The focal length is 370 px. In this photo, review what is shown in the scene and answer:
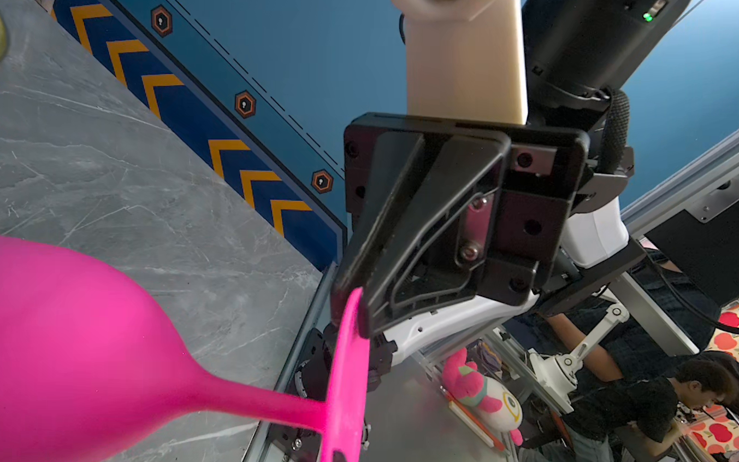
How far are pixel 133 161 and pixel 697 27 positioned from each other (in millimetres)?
809

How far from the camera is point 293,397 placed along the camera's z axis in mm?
113

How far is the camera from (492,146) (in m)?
0.146

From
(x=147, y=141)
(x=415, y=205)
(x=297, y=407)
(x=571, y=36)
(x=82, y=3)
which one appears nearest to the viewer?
(x=297, y=407)

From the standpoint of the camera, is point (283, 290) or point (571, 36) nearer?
point (571, 36)

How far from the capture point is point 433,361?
81.6 cm

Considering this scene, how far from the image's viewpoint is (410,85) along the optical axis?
0.166 metres

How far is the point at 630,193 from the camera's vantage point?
2.187 feet

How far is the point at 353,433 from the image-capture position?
0.347ft

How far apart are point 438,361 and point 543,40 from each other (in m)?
0.717

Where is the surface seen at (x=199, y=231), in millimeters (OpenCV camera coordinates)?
(-263, 0, 536)

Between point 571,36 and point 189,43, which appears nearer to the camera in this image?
point 571,36

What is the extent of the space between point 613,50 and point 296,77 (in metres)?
0.550

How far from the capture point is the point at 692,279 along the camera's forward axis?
0.757 meters

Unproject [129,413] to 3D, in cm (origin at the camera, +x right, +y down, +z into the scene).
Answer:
(-7.5, 5.3, 10.3)

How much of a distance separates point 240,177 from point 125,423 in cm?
68.5

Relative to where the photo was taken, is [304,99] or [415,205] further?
[304,99]

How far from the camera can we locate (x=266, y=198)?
750 millimetres

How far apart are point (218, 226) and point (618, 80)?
522 millimetres

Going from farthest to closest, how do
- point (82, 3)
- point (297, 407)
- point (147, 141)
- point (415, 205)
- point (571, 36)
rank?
point (82, 3) → point (147, 141) → point (571, 36) → point (415, 205) → point (297, 407)

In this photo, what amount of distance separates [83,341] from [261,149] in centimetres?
65.5

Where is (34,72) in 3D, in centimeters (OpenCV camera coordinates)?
(-48.0, -21.2, 48.6)

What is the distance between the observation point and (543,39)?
0.681 ft
